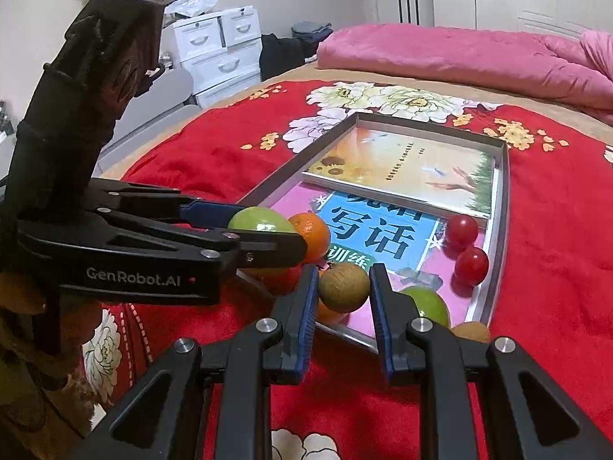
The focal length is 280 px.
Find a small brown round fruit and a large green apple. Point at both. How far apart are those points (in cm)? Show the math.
Small brown round fruit: at (344, 284), depth: about 10.6 cm
Large green apple: at (252, 218), depth: about 15.6 cm
Difference across the image: about 5.9 cm
Depth difference = 15.6 - 10.6 = 5.0 cm
Straight-line distance = sqrt(difference across the image^2 + depth difference^2) = sqrt(5.9^2 + 5.0^2) = 7.7 cm
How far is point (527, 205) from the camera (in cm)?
24.7
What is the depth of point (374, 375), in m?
0.15
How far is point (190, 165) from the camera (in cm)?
36.9
